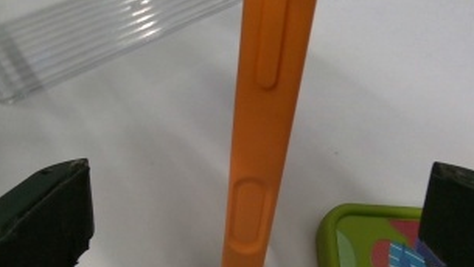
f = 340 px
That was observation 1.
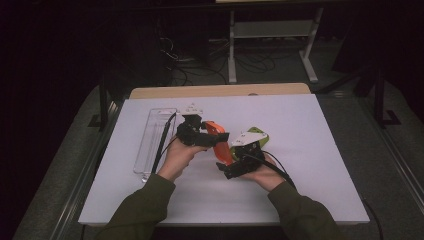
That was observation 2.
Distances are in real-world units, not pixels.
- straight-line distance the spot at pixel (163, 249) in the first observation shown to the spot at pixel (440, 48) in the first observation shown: 0.243 metres
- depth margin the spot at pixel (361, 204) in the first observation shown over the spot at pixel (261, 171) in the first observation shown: 0.085 metres
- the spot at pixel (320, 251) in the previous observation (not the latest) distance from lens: 0.154 metres
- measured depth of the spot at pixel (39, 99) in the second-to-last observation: 0.219 metres
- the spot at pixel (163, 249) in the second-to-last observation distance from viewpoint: 0.158 metres
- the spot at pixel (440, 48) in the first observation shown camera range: 0.259 metres
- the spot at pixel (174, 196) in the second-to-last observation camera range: 0.176 metres
